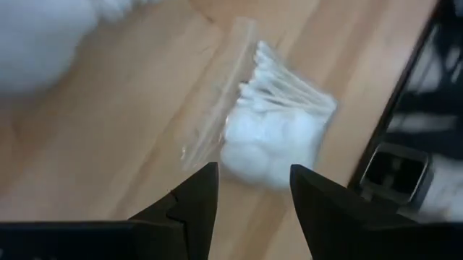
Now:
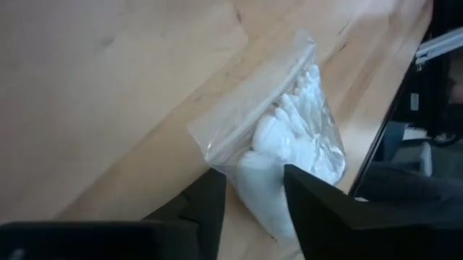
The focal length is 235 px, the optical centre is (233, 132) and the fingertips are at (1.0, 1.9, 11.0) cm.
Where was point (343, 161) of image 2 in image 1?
[332, 101]
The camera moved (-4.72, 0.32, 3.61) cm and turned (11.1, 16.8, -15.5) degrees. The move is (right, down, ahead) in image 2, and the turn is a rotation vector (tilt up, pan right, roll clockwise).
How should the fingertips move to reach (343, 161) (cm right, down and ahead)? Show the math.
Same point in image 1: (332, 101)
Lens distortion: small
Corrected for the turn = (332, 101) rotated by (-11.1, -16.8, 15.5) degrees = (257, 164)
Disparity in x = 257 - 343 = -86 px
Pixels from centre = 257 - 233 = 24 px
Depth = (focal length * move right - pixels from centre * move ahead) / disparity = (235 * (-4.72) - 24 * 3.61) / (-86) = (-1109.2 - 86.64) / (-86) = -1195.84 / (-86) = 13.9 cm
Right of the camera = (x - centre x) * depth / focal length = (343 - 233) * 13.9 / 235 = 6.5 cm
Down from the camera = (y - centre y) * depth / focal length = (161 - 132) * 13.9 / 235 = 1.7 cm
From the fingertips = (right, down, depth) - fingertips = (6.5, 1.7, 13.9) - (1.0, 1.9, 11.0) = (5.5, -0.2, 2.9) cm
Between the fingers? no
